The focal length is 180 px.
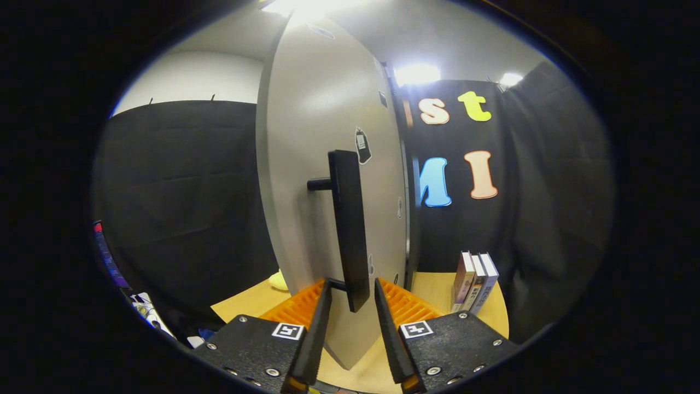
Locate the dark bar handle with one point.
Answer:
(349, 230)

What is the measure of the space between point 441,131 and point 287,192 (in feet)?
3.393

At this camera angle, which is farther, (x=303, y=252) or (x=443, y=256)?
(x=443, y=256)

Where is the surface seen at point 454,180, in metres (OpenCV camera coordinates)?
(0.565, -0.119, 0.881)

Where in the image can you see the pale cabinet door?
[322,131]

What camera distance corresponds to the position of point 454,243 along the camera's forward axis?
0.903 meters

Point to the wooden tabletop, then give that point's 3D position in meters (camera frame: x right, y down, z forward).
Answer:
(432, 290), at (0.330, 0.446, 0.602)

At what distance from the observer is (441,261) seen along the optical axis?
0.944 m

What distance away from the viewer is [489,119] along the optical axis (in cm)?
69.8

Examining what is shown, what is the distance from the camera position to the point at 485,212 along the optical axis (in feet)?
2.620

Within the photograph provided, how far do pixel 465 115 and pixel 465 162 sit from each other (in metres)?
0.347

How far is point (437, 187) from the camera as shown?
3.076 ft

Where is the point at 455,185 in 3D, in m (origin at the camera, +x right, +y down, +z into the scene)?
(0.571, -0.087, 0.880)

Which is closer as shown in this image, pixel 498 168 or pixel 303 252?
pixel 303 252

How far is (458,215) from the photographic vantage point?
2.907 ft

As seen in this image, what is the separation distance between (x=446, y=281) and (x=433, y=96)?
120.5 centimetres

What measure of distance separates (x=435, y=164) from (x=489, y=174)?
0.337m

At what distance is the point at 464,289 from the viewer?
1.321 feet

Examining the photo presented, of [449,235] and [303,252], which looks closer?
[303,252]

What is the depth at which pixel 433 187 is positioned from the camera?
94.8cm
